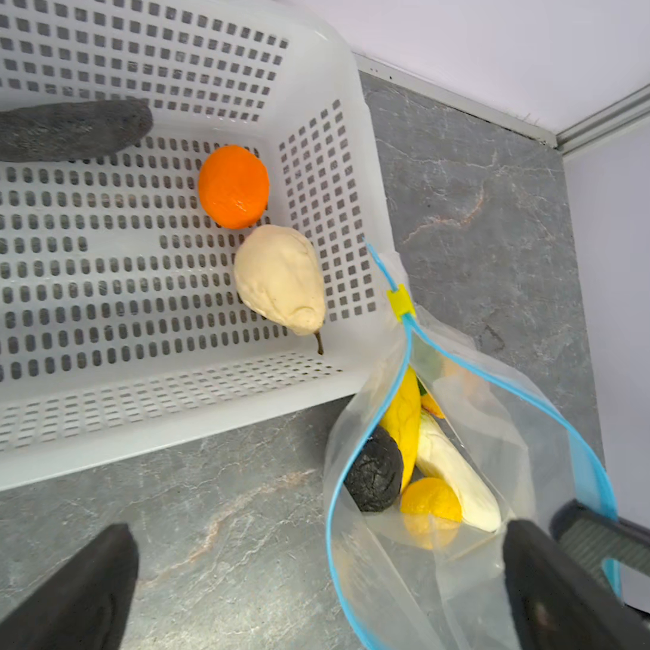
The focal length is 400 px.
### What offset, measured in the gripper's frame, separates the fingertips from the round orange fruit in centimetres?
Left 5.6 centimetres, up 3.4 centimetres and forward 26.3 centimetres

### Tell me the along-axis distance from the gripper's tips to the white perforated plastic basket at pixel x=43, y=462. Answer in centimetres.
Approx. 8.0 centimetres

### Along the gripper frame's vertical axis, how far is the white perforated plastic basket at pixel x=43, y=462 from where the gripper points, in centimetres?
Down 5.3 centimetres

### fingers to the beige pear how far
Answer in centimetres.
Approx. 22.0 centimetres

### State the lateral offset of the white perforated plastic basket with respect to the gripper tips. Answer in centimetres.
Left 12.4 centimetres

